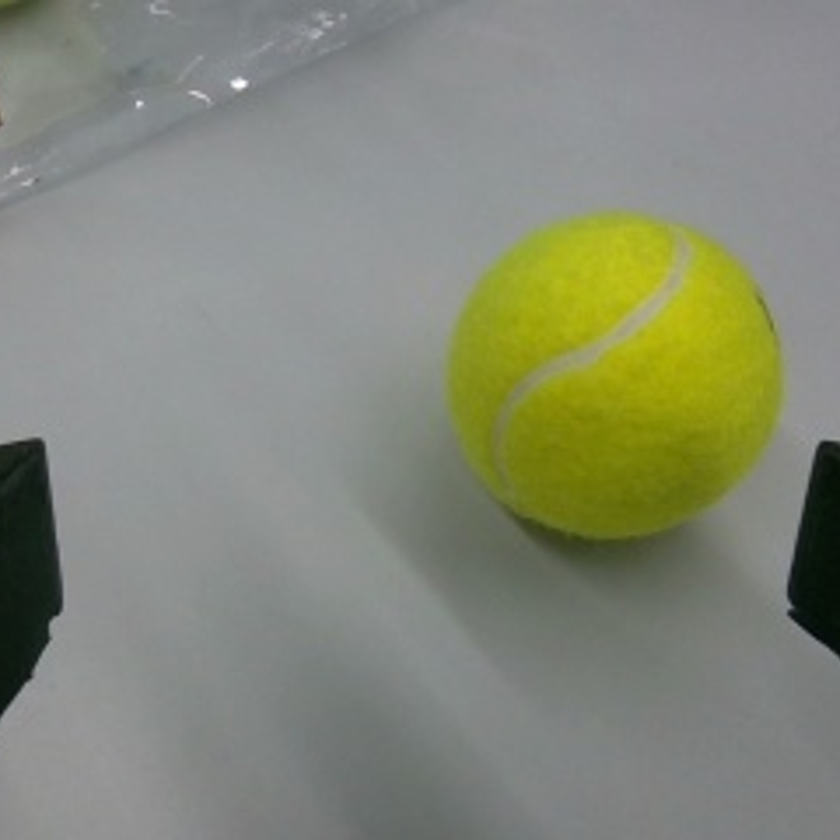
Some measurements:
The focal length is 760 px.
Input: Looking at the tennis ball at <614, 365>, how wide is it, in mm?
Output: 60 mm
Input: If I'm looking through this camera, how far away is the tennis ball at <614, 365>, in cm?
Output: 13 cm
